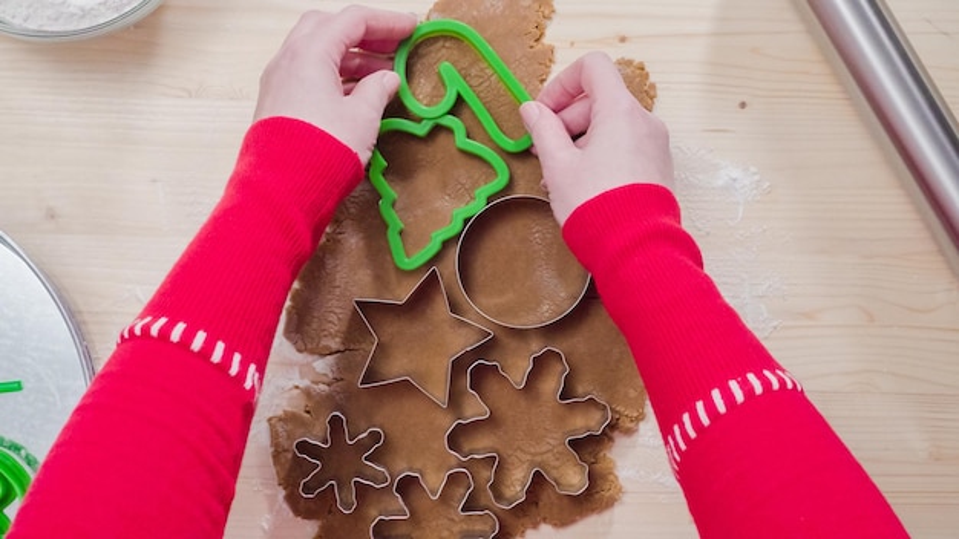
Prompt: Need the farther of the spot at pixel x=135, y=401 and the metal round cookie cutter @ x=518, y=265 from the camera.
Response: I think the metal round cookie cutter @ x=518, y=265.

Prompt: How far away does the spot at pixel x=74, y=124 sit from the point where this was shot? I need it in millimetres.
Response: Close to 791 millimetres.

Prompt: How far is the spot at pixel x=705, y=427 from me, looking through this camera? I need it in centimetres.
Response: 65.1 centimetres or so.

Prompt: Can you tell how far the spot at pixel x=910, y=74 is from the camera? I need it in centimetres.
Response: Somewhere near 77.9 centimetres.

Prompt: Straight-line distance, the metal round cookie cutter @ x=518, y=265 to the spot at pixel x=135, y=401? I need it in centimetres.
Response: Somewhere around 24.5 centimetres.

